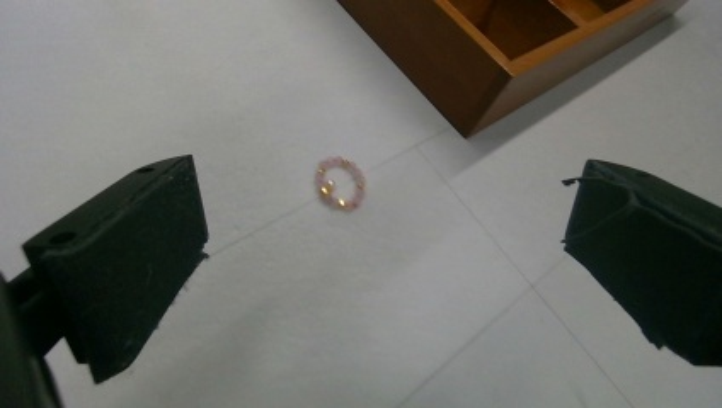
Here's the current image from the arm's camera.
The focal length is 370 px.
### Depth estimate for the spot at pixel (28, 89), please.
6.9 inches.

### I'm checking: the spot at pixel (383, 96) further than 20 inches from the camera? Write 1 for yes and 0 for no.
0

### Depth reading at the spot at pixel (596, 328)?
6.8 inches.

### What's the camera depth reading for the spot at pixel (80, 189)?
6.2 inches.

